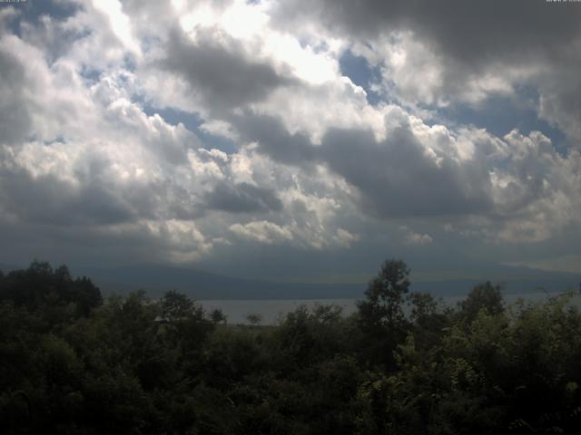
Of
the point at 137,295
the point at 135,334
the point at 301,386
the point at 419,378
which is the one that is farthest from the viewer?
the point at 137,295

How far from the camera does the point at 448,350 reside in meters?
16.5

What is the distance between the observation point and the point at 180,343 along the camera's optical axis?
2394 cm

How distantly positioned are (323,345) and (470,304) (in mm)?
9509

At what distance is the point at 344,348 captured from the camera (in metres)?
24.2

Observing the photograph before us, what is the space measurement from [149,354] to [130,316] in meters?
4.00

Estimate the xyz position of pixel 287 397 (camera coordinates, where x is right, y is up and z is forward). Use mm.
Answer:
(-106, -6024, 17219)

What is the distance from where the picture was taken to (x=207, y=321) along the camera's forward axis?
27.2 metres

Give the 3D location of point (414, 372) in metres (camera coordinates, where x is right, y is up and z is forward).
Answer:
(3.77, -4.71, 15.68)

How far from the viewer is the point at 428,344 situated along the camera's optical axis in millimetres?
22500

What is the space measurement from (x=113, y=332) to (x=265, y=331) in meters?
7.39

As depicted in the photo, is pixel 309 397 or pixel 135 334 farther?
pixel 135 334

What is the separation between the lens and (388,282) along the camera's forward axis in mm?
26422

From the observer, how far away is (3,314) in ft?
61.4

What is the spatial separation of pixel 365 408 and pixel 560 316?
6347 mm

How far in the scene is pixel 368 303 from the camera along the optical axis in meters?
26.9

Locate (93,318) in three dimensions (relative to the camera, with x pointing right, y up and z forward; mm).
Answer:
(-10362, -5336, 27156)

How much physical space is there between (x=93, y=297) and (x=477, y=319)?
50.6 meters

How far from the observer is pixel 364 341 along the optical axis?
25.7m

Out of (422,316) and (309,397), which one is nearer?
(309,397)

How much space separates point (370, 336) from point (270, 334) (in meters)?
5.28

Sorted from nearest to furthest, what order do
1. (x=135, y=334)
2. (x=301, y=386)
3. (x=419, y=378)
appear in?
1. (x=419, y=378)
2. (x=301, y=386)
3. (x=135, y=334)

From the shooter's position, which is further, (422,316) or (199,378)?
(422,316)
